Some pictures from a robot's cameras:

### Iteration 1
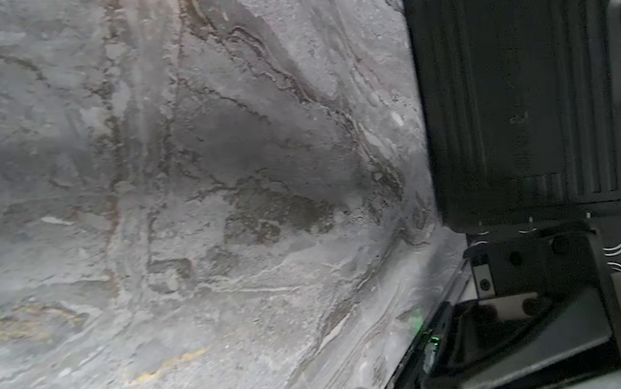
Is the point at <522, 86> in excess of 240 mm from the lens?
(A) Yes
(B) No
A
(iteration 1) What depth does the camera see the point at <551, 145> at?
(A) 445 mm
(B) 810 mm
A

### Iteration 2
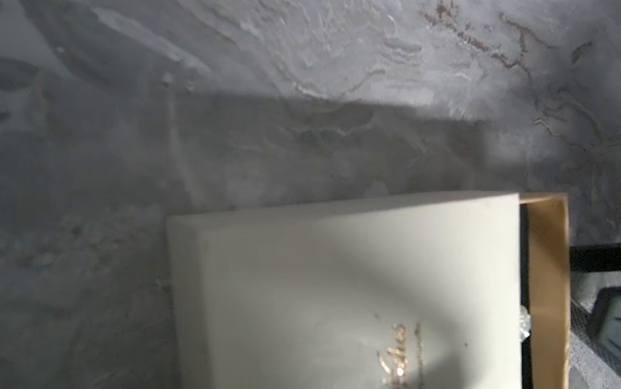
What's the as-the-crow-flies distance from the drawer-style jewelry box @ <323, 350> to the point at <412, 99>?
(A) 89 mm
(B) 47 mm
A
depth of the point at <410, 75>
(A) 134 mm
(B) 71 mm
A
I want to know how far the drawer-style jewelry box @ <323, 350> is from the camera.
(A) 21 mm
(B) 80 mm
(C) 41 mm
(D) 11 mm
B
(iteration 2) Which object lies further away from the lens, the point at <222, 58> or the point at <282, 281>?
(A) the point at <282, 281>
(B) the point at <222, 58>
B
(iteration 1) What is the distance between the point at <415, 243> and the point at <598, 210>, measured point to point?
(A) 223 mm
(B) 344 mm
A
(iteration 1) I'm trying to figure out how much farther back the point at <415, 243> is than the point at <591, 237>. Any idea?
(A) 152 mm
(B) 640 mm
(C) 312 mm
C
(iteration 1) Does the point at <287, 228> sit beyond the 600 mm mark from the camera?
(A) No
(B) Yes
A
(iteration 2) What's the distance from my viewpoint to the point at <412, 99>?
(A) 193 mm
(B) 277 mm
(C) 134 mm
C
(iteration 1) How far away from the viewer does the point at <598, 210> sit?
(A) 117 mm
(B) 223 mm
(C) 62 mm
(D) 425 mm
D
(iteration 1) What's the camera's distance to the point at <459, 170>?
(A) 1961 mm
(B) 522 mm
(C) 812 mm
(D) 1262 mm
B
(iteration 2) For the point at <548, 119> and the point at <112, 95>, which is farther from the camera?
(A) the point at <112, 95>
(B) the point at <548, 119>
B
